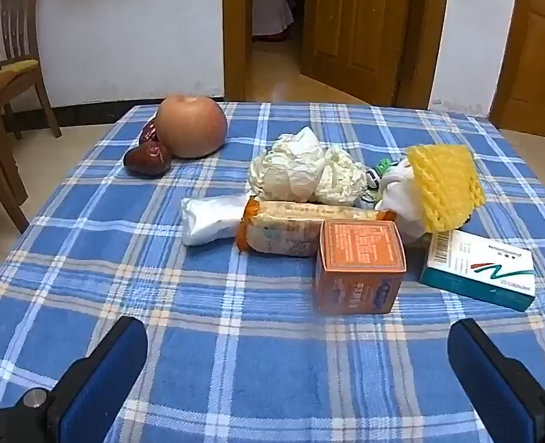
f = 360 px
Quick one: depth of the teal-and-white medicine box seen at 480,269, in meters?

0.22m

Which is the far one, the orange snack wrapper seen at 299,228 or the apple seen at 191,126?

the apple

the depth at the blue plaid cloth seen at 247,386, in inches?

7in

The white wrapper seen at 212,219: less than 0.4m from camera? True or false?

true

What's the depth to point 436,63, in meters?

1.42m

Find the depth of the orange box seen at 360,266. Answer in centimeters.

20cm

